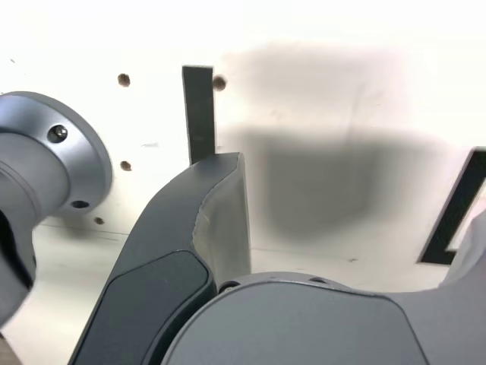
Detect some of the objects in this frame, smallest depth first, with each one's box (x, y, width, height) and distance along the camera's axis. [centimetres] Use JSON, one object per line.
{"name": "black tape strip", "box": [182, 66, 34, 98], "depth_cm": 19.0}
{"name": "black tape strip", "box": [419, 149, 67, 116], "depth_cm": 20.2}

